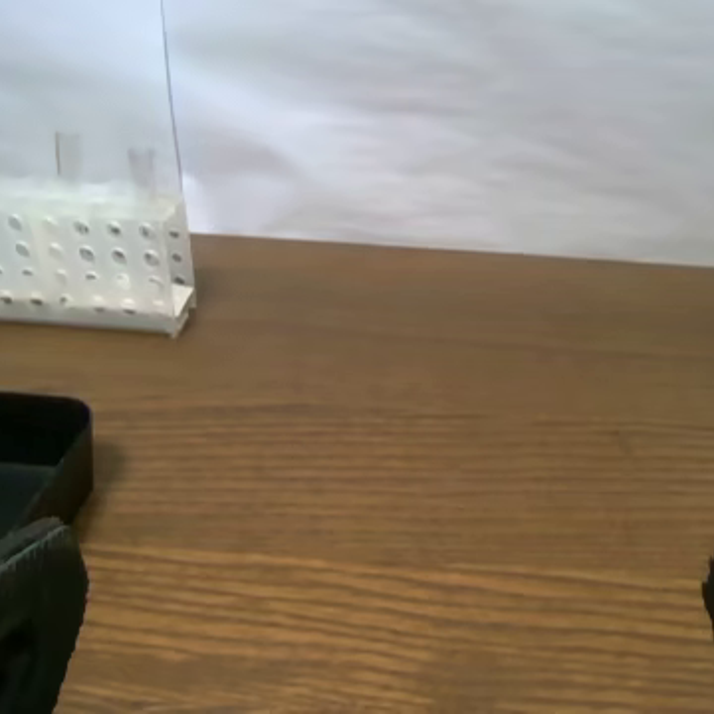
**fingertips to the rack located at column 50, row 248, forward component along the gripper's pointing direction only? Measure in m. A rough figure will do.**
0.32

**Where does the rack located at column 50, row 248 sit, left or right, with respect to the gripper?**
left

